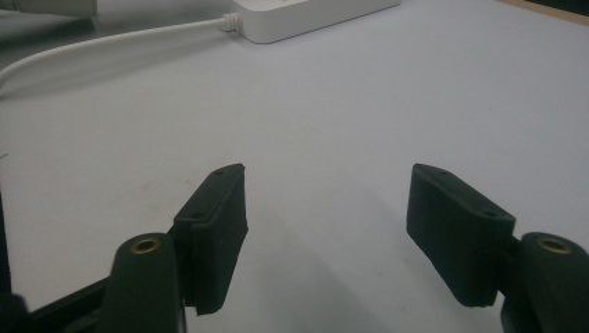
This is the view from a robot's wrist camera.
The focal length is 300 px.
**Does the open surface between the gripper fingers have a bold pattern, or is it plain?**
Plain, with faint shadows

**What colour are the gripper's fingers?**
Black

**Am I right that point (420, 274) is closer to the camera than the power strip @ (313, 15), or not? True or false?**
True

**Compute the depth of point (582, 176) in camera coordinates. Use centimetres. Just the number.**
16.3

**Quick one: how much further out is point (292, 47) than point (59, 176) (centimetres)? Just the number.**
10.9

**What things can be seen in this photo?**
Gripper fingers, a tabletop, a cable and a power strip

